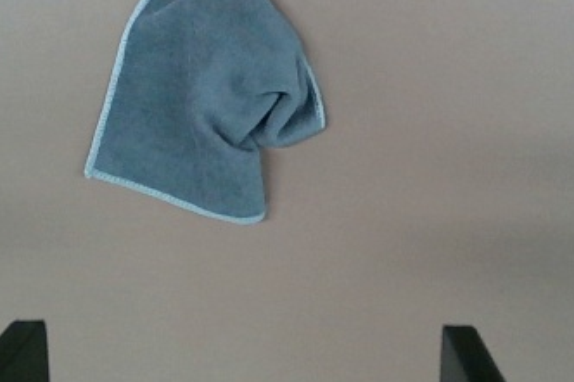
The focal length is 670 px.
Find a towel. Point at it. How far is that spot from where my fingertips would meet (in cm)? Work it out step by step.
Where the fingertips would meet: at (250, 339), depth ≈ 16.4 cm
Towel: at (211, 80), depth ≈ 51.2 cm
Forward = object depth − fingertip depth = 51.2 − 16.4 = 34.8 cm
Right of the fingertips ≈ -5.3 cm
Down from the fingertips ≈ -7.2 cm
Total distance = √(forward² + right² + down²) = √(34.8² + (-5.3)² + (-7.2)²) = 35.9 cm
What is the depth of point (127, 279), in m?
0.585
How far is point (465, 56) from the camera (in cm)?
54.7
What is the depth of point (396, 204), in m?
0.568
